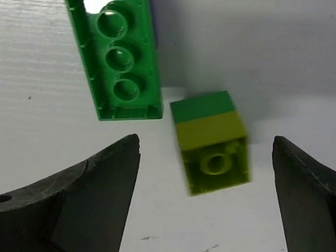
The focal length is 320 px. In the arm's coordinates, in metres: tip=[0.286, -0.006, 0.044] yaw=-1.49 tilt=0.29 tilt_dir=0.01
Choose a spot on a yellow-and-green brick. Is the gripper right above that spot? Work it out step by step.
Yellow-and-green brick: at (209, 154)
Where the gripper would land: (204, 142)
Offset right in the picture ≈ 0.003 m
Offset up in the picture ≈ 0.012 m, after correcting for the viewing angle (in raw pixels, the point is below the landing spot)
Picture right, in the arm's axes = (cos(yaw), sin(yaw)) = (cos(-1.49), sin(-1.49)) = (0.081, -0.997)
Picture up, in the arm's axes = (-sin(yaw), cos(yaw)) = (0.997, 0.081)
Move = offset right · picture right + offset up · picture up = 0.003 · (0.081, -0.997) + 0.012 · (0.997, 0.081) = (0.012, -0.002) m
Goal = tip + move = (0.286, -0.006) + (0.012, -0.002) = (0.298, -0.008) m
Distance to move = √(0.012² + (-0.002)²) = 0.012 m
Lined up (within 0.02 m)? 0.012 < 0.02, so yes
